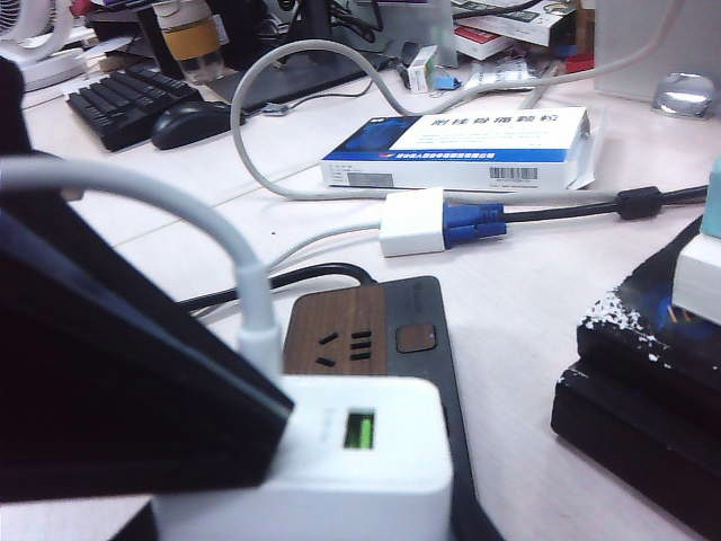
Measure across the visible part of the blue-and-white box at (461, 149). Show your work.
Physical size ≈ 19.9 cm
Edge pixels: (330, 152), (591, 148)
Size in the image = √((591 − 330)² + (152 − 148)²) = 261 px
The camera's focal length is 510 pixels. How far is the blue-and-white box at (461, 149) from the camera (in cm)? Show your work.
Distance = focal length × physical size ÷ size in the image = 510 × 19.9 ÷ 261 = 38.9 cm
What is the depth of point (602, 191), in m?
0.32
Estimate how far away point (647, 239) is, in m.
0.28
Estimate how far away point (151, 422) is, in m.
0.06
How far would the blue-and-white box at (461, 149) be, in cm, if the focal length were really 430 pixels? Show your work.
Distance = focal length × physical size ÷ size in the image = 430 × 19.9 ÷ 261 = 32.8 cm
